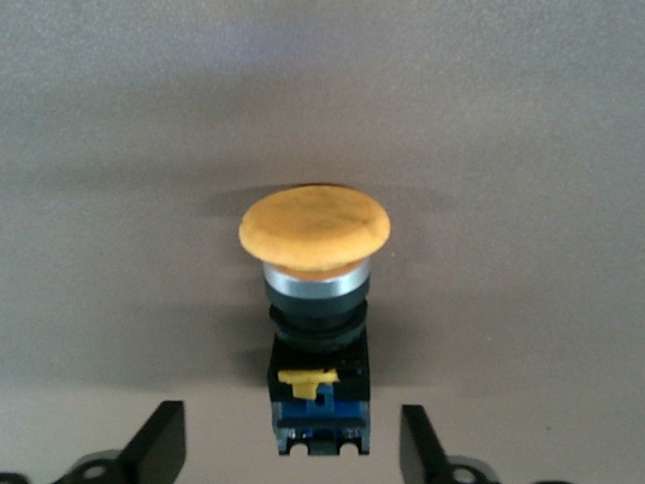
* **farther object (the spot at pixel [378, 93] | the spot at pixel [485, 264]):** the spot at pixel [485, 264]
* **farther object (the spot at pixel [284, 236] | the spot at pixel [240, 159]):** the spot at pixel [240, 159]
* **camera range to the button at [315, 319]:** 0.117m
